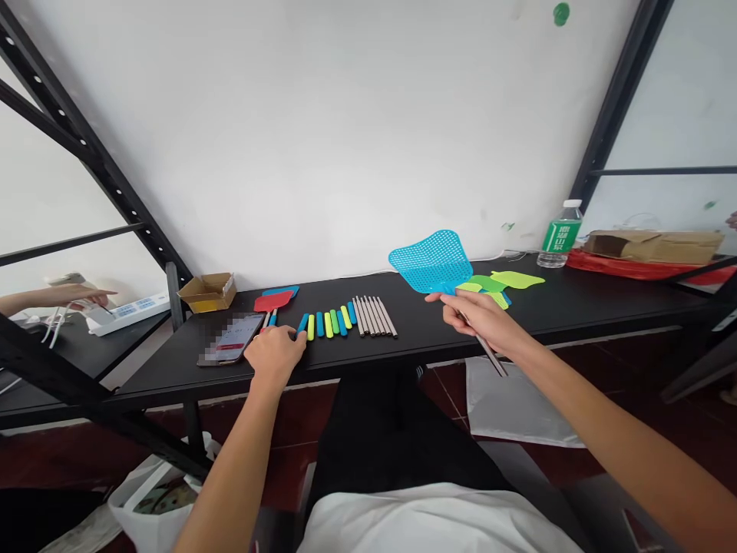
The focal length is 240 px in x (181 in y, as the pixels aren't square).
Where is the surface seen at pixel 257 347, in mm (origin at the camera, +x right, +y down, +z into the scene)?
(-183, 154, 394)

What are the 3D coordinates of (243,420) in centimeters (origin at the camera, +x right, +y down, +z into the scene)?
(-15.9, 24.2, 30.4)

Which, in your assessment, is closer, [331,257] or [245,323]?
[245,323]

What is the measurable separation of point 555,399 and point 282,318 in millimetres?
501

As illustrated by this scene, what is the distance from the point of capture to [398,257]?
36.5 cm

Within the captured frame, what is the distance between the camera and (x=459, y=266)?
1.086 ft

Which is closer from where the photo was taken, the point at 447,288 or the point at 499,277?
the point at 447,288

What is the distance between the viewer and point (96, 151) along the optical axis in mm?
477

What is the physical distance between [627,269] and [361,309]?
0.629 meters

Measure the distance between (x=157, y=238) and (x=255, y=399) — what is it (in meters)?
0.599

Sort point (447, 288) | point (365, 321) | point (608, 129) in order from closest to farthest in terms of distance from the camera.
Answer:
point (447, 288) → point (365, 321) → point (608, 129)

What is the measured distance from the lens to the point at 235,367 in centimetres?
43.8

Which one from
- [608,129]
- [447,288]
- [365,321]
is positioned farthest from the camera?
[608,129]

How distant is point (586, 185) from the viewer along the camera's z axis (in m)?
0.691

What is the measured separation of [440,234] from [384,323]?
0.268 metres

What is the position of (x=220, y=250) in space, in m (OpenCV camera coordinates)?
(-0.413, -0.095, 0.669)

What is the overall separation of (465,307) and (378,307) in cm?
27.9

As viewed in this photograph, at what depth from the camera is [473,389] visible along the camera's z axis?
103.4 centimetres

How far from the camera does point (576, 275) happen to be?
677mm

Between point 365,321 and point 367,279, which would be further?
point 367,279

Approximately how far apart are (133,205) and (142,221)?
0.046 meters

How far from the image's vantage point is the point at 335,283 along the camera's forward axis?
727mm

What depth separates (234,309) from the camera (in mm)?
633
